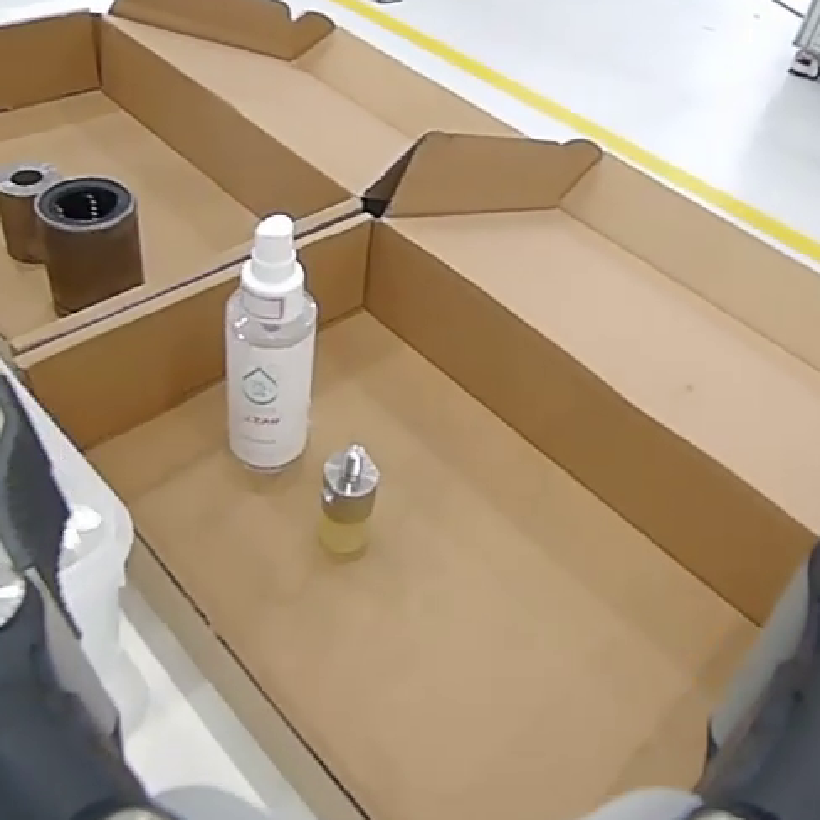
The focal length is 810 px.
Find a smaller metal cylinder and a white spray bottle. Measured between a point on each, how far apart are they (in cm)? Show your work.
Smaller metal cylinder: at (15, 209), depth ≈ 46.1 cm
White spray bottle: at (273, 357), depth ≈ 35.3 cm
Gap across the image ≈ 19.4 cm
Depth gap = 46.1 − 35.3 = 10.8 cm
Total distance = √(gap across the image² + depth gap²) = √(19.4² + 10.8²) = 22.2 cm
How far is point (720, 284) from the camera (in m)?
0.569
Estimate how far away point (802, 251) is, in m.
1.836
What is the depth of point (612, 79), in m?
2.359
